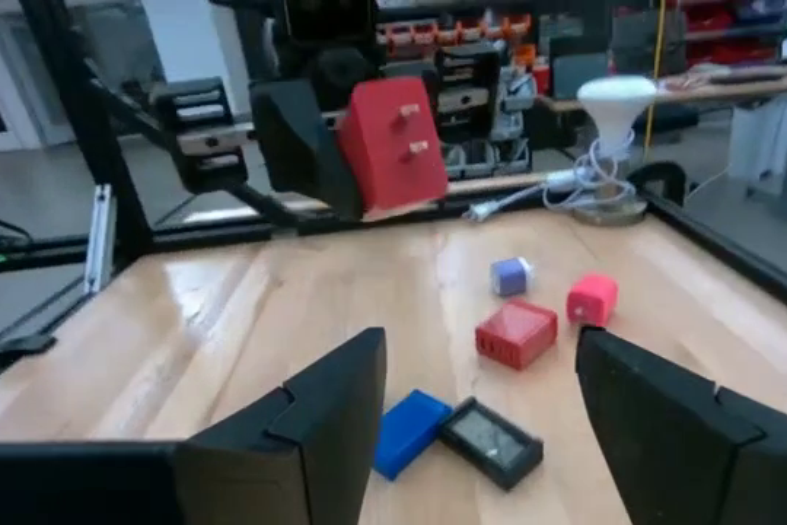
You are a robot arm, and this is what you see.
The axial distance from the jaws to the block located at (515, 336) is 22.9 cm.
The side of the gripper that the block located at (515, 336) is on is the right.
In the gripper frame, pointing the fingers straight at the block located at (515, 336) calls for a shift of 5.2 cm to the right and 12.4 cm down.
